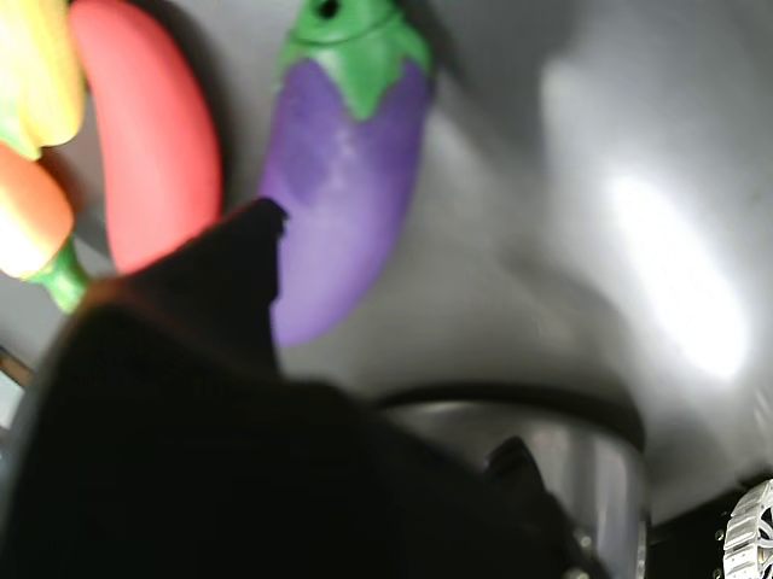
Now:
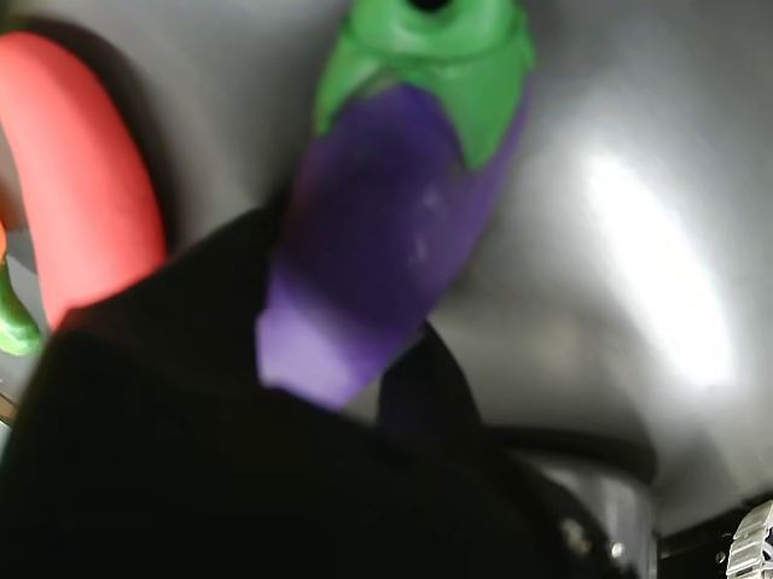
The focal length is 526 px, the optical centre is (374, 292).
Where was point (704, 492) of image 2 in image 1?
[698, 470]
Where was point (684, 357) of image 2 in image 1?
[654, 317]
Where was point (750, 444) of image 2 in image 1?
[736, 418]
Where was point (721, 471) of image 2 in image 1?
[711, 446]
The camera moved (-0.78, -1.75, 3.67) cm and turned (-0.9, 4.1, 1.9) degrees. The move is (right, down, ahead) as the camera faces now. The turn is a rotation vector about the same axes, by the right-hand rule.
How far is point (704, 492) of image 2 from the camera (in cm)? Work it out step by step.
Same point in image 1: (698, 470)
Lens distortion: too large to triangulate
Estimated depth ≈ 23.3 cm
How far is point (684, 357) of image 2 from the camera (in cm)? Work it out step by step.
Same point in image 1: (654, 317)
Lens distortion: too large to triangulate
Estimated depth ≈ 14.2 cm
